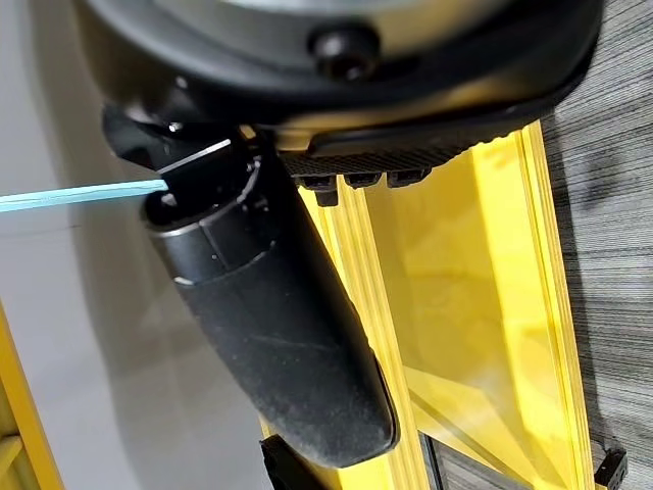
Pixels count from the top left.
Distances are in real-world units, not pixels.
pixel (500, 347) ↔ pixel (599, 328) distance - 204 mm
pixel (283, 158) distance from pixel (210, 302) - 37 mm
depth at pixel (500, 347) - 576 mm
